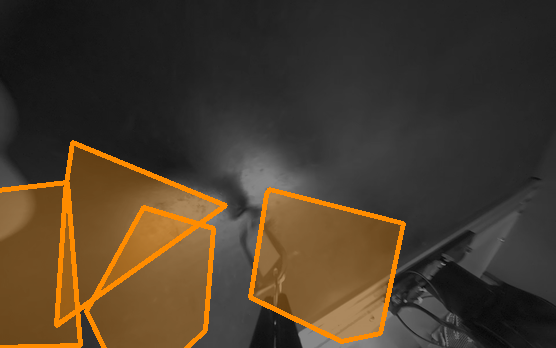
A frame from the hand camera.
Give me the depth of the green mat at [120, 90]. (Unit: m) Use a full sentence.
Looking through the camera, the green mat at [120, 90] is about 0.088 metres away.
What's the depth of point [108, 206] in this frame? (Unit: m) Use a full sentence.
Looking through the camera, point [108, 206] is about 0.104 metres away.
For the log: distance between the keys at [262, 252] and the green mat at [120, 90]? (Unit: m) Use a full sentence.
distance from the keys at [262, 252] to the green mat at [120, 90] is roughly 0.108 metres
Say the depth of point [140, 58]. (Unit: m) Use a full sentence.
Measured from the camera, point [140, 58] is 0.086 metres away.
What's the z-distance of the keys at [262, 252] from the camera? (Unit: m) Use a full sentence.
In this image, the depth of the keys at [262, 252] is roughly 0.127 metres.
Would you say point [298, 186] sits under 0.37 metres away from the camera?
yes
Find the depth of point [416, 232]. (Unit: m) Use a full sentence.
Looking through the camera, point [416, 232] is about 0.275 metres away.
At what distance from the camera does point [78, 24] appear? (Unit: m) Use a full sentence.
The camera is separated from point [78, 24] by 0.075 metres.
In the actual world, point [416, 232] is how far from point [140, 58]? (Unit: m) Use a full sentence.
The estimated distance from point [140, 58] to point [416, 232] is 0.341 metres.
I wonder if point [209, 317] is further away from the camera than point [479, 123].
no
